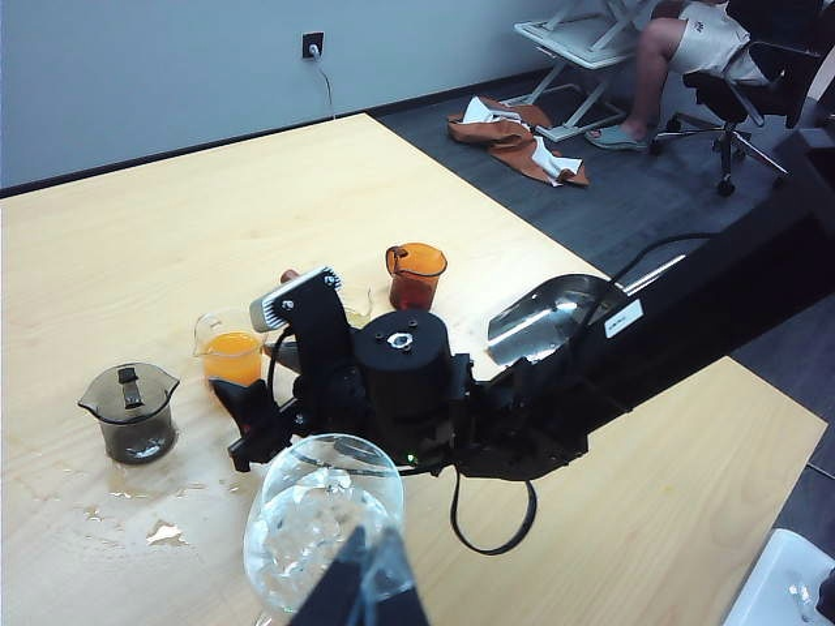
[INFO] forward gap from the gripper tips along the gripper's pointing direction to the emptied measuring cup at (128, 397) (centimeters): 31.8
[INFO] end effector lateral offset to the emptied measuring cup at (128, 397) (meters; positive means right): -0.234
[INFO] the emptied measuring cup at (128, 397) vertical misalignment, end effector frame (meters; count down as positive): 0.209
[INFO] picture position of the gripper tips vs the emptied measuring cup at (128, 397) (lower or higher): lower
